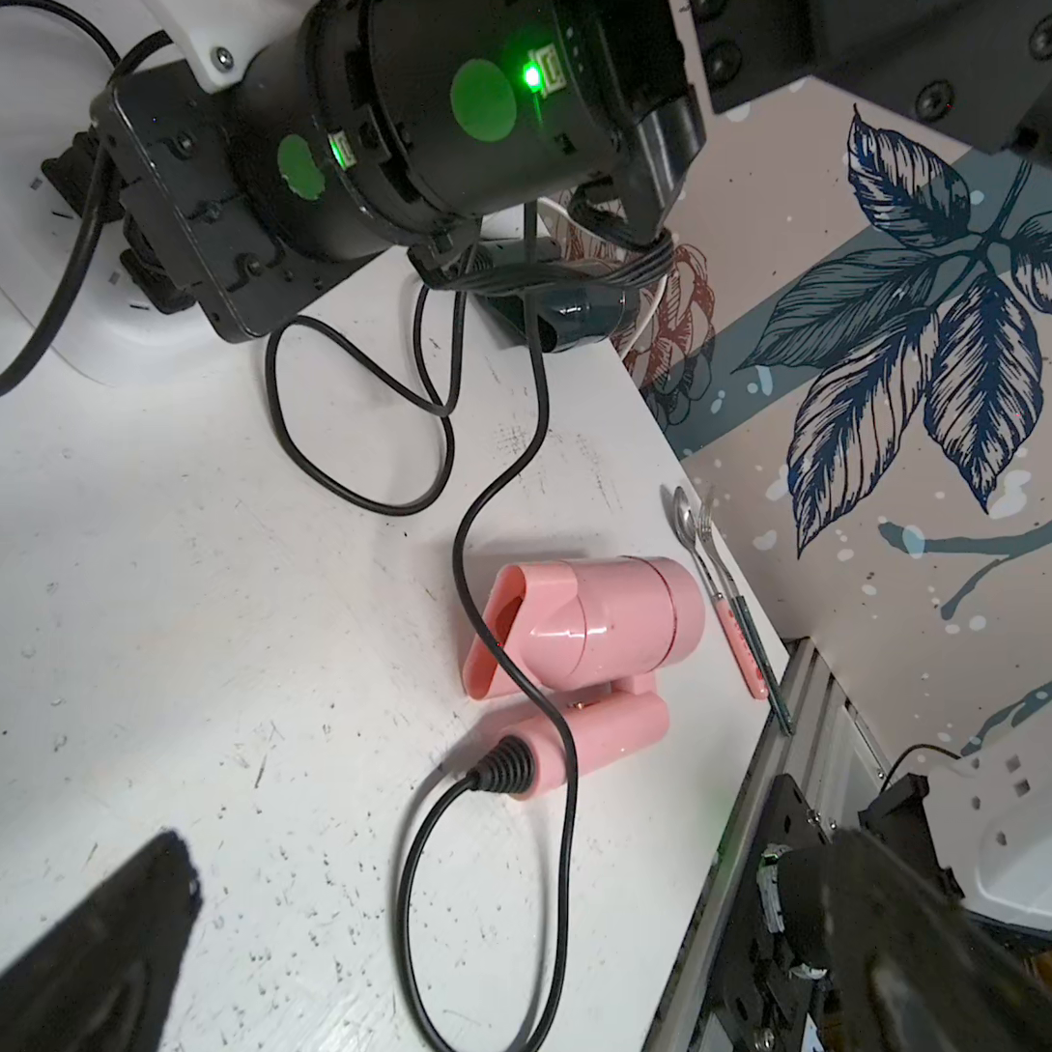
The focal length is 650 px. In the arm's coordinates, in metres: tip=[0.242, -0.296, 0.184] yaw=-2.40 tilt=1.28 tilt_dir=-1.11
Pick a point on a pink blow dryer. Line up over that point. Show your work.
Pink blow dryer: at (589, 623)
Going straight down, the gripper lands at: (108, 972)
Error right in the image ≈ 0.160 m
Error up in the image ≈ 0.144 m
Image right, in the arm's axes = (cos(yaw), sin(yaw)) = (cos(-2.40), sin(-2.40)) = (-0.737, -0.675)
Image up, in the arm's axes = (-sin(yaw), cos(yaw)) = (0.675, -0.737)
Move = error right × image right + error up × image up = 0.160 × (-0.737, -0.675) + 0.144 × (0.675, -0.737) = (-0.021, -0.214) m
Target = tip + move = (0.242, -0.296) + (-0.021, -0.214) = (0.221, -0.510) m
Distance to move = √((-0.021)² + (-0.214)²) = 0.215 m
Lined up before moving (within 0.02 m)? 0.215 ≥ 0.02, so no
